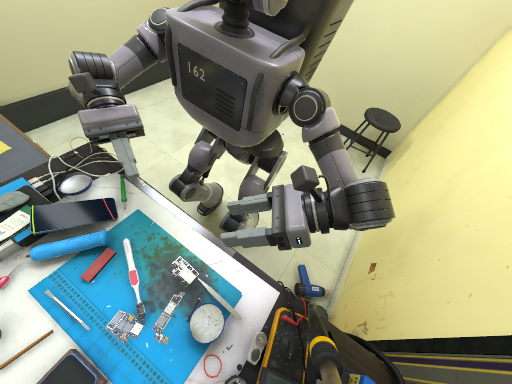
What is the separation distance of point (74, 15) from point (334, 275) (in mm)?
2455

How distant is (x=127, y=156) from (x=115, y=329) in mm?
333

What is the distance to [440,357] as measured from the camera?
484mm

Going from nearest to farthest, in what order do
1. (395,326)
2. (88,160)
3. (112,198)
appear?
(112,198) → (88,160) → (395,326)

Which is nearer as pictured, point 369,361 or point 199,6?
point 369,361

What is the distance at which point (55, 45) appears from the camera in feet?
4.731

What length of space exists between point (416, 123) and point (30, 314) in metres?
2.502

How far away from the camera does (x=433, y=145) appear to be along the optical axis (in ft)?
4.169

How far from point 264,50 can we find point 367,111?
5.208ft

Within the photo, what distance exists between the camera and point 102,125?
1.257ft

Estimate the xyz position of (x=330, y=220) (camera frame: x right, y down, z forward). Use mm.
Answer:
(104, 40, 296)

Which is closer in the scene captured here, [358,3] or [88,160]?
[88,160]

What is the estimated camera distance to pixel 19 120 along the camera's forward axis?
1.476 metres

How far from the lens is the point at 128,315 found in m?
0.424

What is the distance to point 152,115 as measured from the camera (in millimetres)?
1910

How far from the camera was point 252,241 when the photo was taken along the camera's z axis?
0.319 m

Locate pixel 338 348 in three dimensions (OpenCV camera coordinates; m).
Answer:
(0.181, 0.344, 0.465)

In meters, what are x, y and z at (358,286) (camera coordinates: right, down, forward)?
(0.506, 0.466, 1.044)

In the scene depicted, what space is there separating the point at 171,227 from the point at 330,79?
6.944 feet

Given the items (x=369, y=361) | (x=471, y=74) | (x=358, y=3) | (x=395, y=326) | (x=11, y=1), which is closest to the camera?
(x=369, y=361)

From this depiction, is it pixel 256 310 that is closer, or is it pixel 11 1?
pixel 256 310

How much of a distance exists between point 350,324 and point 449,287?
46.5 centimetres

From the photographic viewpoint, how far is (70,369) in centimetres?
34.8
